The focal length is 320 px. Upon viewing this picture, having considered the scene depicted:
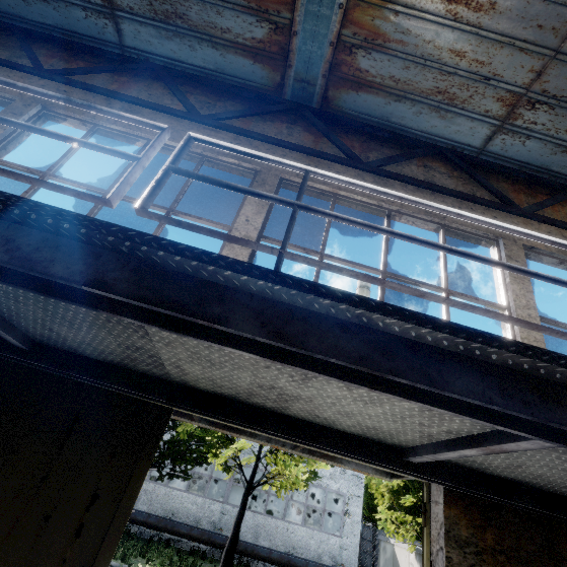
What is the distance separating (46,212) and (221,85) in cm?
618

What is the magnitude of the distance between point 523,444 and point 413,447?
46.4 inches

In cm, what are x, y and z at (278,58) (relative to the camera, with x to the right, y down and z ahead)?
(-9, -406, 574)

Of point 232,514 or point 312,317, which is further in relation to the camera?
point 232,514

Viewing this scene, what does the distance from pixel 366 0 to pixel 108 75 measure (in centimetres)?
467

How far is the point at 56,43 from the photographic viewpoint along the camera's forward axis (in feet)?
20.4

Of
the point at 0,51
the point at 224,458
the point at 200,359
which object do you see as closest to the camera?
the point at 200,359

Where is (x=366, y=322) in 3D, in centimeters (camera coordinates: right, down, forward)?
(33, 15, 128)

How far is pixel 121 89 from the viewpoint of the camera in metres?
5.77

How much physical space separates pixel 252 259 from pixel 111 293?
3197 millimetres

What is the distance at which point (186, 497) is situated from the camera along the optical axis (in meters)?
21.6

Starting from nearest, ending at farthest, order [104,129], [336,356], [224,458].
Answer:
[336,356]
[104,129]
[224,458]

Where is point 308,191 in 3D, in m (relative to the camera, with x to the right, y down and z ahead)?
(0.42, -1.54, 5.34)

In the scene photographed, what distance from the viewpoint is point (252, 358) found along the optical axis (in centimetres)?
196

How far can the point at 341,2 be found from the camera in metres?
4.89

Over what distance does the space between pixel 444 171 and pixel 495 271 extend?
207cm

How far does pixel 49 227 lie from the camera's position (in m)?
1.27

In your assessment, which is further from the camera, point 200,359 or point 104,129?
point 104,129

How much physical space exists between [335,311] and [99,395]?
326 centimetres

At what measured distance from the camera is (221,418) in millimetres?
3105

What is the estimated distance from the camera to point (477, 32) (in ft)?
15.6

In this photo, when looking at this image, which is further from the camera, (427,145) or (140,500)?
(140,500)

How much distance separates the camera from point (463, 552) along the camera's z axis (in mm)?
2991
